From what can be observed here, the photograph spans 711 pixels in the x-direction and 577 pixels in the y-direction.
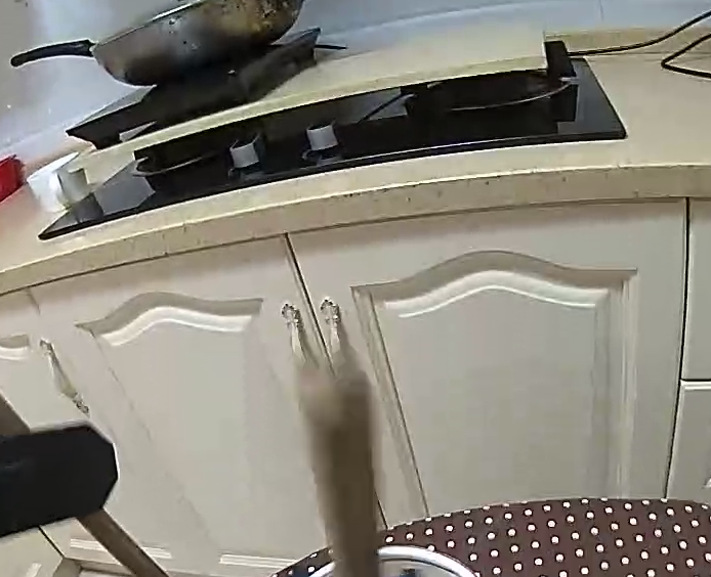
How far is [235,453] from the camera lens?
85.7 cm

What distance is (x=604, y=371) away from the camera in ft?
2.09

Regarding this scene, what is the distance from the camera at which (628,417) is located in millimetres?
661

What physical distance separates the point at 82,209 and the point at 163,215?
0.748 feet

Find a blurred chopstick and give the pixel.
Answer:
[343, 480]

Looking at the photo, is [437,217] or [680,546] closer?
[680,546]

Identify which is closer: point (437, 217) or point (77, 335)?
point (437, 217)

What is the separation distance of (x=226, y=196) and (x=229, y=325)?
0.15m

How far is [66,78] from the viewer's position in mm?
1218

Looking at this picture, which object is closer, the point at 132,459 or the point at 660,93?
the point at 660,93

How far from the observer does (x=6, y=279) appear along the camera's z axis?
30.35 inches

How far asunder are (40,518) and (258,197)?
0.58m

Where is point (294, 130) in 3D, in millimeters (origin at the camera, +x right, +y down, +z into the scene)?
(-70, -190, 734)

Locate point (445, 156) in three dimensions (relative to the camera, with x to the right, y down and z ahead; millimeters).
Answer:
(87, -134, 618)

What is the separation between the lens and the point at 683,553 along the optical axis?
277 mm

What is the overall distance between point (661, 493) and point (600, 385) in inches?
7.84

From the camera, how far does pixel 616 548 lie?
11.55 inches

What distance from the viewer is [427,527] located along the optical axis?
340 mm
